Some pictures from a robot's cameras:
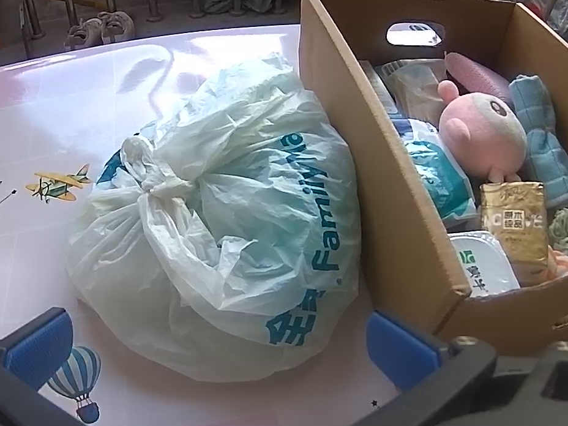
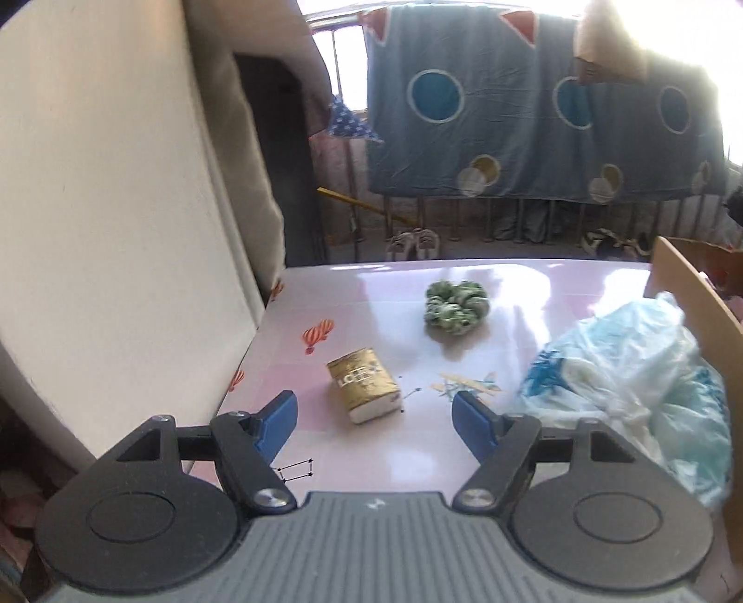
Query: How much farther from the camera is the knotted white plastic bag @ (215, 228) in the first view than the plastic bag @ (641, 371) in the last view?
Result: 9.2 cm
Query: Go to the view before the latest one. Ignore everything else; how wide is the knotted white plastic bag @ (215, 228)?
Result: 21.1 cm
